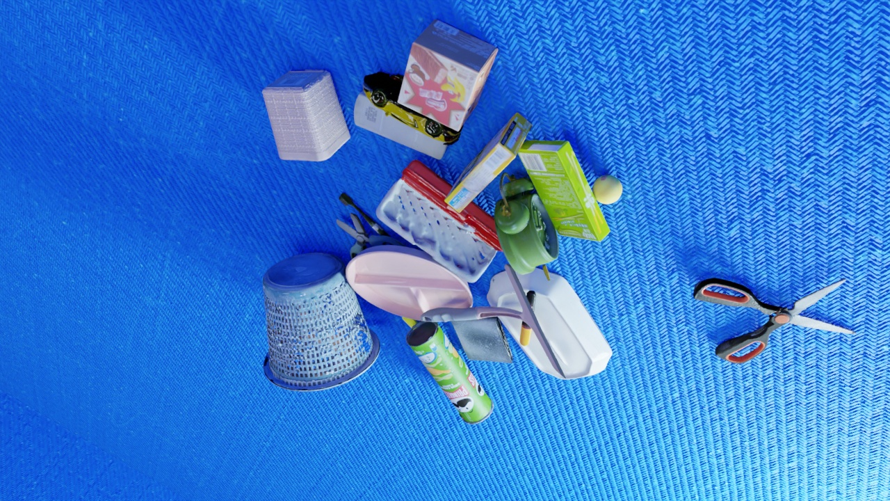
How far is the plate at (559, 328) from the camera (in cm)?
110.5
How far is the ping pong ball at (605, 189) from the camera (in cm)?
87.8
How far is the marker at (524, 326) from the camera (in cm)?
106.7
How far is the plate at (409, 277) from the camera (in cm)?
112.3
